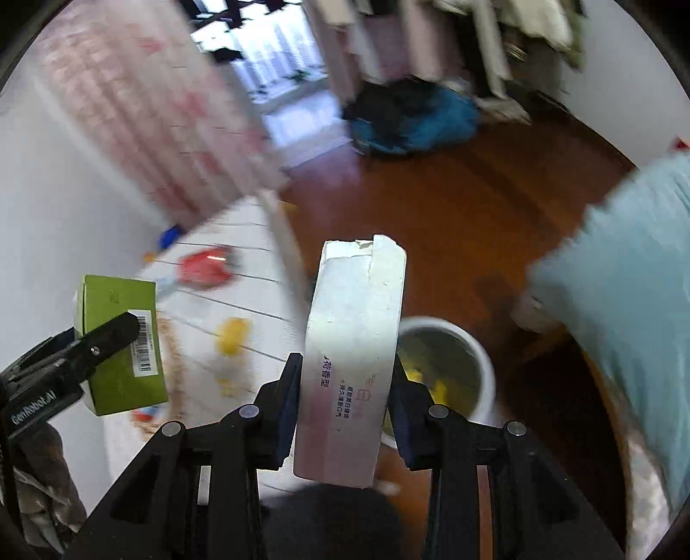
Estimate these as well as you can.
Prompt: How far from pixel (287, 141) is pixel (471, 345)?
(A) 3.3 m
(B) 1.7 m
Response: B

Prompt: Report the depth value at pixel (291, 118).
(A) 3.5 m
(B) 1.8 m
Response: B

Prompt: Range to pixel (287, 141)?
(A) 2.4 m
(B) 1.0 m
(C) 3.8 m
(D) 1.5 m
Response: D

Prompt: Assess if pixel (167, 271) is at a larger distance from the camera than pixel (349, 137).
(A) No
(B) Yes
Response: A

Prompt: Who's farther from the camera here, pixel (247, 106) or pixel (155, 138)?
(A) pixel (247, 106)
(B) pixel (155, 138)
Response: A

Prompt: How far off is pixel (349, 137) from pixel (167, 271)?
(A) 1.3 m
(B) 2.7 m
(C) 5.7 m
Response: A

